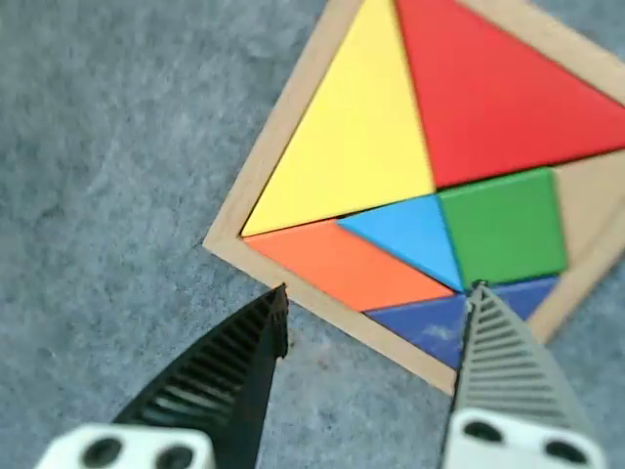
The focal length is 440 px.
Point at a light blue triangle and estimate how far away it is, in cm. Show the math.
Position in the image: (406, 229)
Edges: (398, 258), (434, 194)
Span in pixels = √((434 - 398)² + (258 - 194)²) = 73 px
True span ≈ 2.4 cm
Depth = focal length · true span / span in pixels = 440 · 2.4 / 73 = 14.5 cm
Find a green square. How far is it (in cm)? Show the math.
Position in the image: (502, 220)
Edges: (495, 179), (516, 280)
Span in pixels = √((516 - 495)² + (280 - 179)²) = 103 px
True span ≈ 3.5 cm
Depth = focal length · true span / span in pixels = 440 · 3.5 / 103 = 15.0 cm
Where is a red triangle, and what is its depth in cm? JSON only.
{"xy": [504, 109], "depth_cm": 13.1}
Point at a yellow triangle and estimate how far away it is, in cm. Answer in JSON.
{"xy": [354, 156], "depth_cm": 14.1}
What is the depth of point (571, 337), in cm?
15.6
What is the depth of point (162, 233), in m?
0.167
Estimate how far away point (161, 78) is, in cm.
15.2
